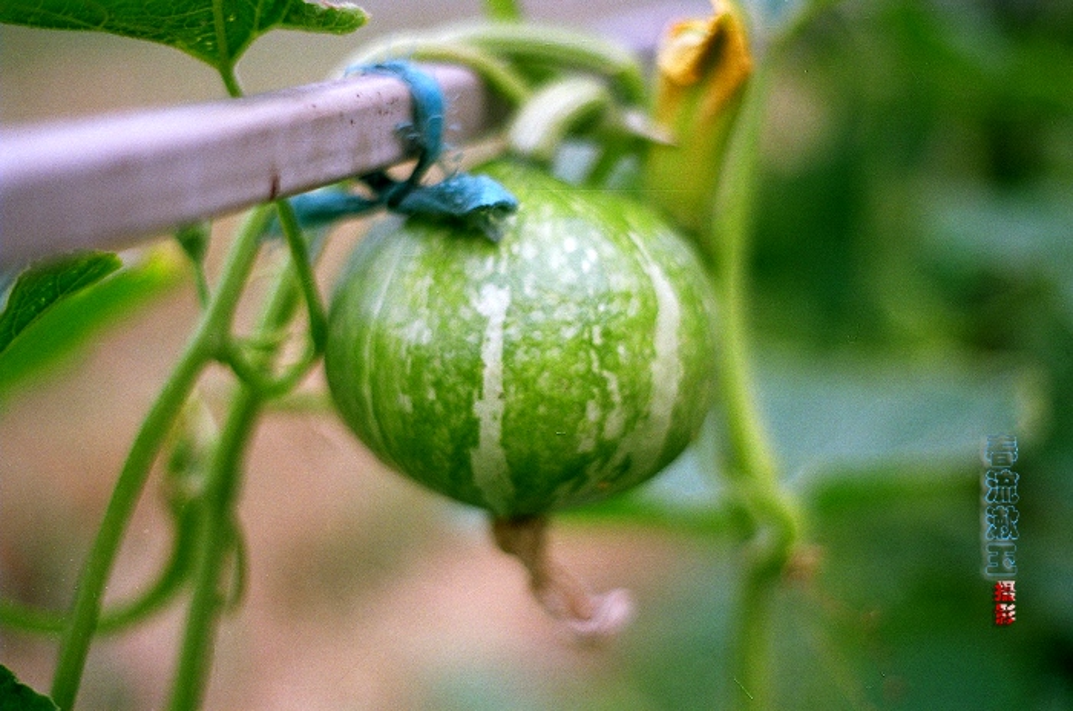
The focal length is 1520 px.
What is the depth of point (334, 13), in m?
0.299
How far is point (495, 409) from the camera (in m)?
0.321
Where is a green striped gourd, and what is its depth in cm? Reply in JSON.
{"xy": [525, 348], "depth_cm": 32.0}
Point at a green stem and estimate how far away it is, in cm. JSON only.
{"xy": [224, 514], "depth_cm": 36.9}
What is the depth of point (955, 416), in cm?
51.3
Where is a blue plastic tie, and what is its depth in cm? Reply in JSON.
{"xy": [411, 193], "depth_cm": 33.4}
